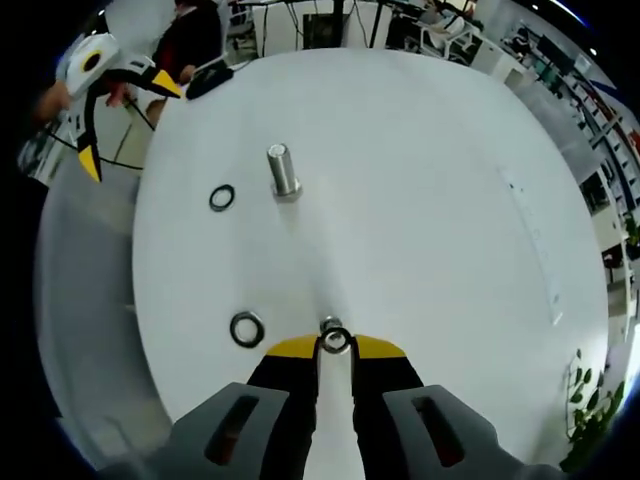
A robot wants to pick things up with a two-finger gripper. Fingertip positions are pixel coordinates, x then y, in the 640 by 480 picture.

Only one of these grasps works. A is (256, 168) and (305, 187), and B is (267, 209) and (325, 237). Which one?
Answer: A

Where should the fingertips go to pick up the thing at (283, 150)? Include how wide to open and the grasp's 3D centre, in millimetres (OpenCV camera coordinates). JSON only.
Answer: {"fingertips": [[252, 188], [312, 160]], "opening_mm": 62, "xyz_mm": [-41, -67, 187]}

